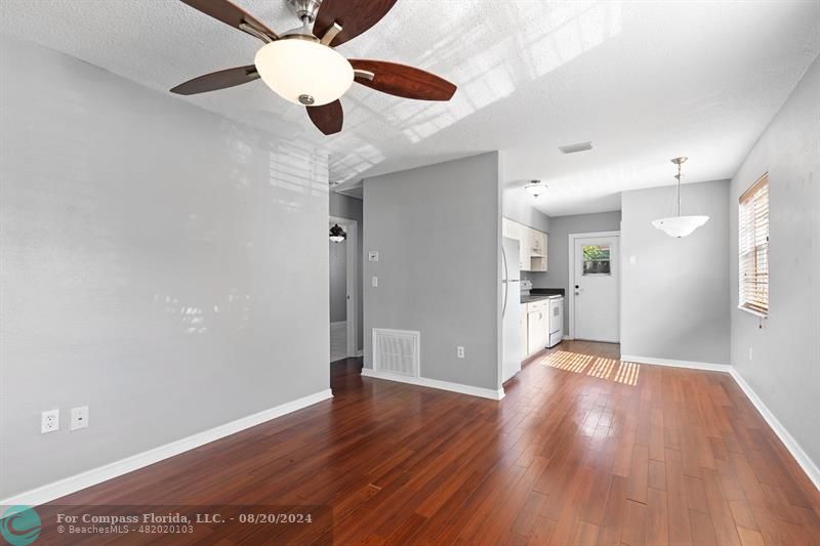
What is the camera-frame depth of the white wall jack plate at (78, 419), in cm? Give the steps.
Edges: (80, 406), (79, 429)
Real size across the view ≈ 13.4 cm
Size in pixels = √((80 − 79)² + (429 − 406)²) = 23 px
Focal length ≈ 390 px
Distance = focal length × real size ÷ size in pixels = 390 × 13.4 ÷ 23 = 227.2 cm
